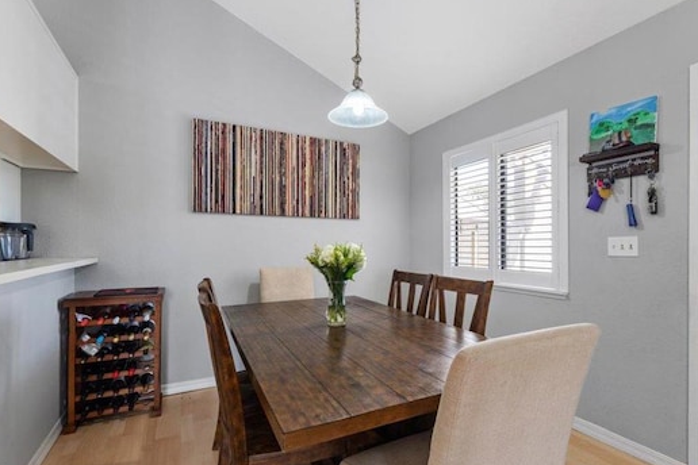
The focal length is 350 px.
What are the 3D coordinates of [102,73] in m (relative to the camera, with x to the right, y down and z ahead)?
(-1.77, -1.14, 2.75)

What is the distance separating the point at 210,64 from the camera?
10.0ft

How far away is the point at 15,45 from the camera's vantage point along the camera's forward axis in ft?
5.75

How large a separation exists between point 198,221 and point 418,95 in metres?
2.20

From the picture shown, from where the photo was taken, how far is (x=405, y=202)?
382cm

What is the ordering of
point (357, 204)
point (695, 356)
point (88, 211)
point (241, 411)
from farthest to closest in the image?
point (357, 204), point (88, 211), point (695, 356), point (241, 411)

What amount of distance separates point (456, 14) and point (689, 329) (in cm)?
227

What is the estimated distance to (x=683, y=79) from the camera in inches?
66.1

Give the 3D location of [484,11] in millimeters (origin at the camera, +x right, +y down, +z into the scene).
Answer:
(872, -1393, 2228)

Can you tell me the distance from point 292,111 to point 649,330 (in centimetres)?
309

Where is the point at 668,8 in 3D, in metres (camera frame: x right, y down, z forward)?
(1.66, -1.16, 1.75)

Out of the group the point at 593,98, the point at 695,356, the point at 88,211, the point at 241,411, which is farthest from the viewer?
the point at 88,211

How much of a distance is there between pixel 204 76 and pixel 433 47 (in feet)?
6.05

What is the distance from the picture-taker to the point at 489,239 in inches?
112

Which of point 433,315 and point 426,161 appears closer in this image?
point 433,315

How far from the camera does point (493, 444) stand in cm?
79

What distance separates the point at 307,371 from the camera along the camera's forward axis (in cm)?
118

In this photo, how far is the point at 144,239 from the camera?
2818 mm

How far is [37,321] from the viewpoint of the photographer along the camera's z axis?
2.07 meters

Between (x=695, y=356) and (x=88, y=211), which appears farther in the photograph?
(x=88, y=211)

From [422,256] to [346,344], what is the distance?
2.30m

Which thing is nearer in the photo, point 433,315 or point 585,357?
point 585,357

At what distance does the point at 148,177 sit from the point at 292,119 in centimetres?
128
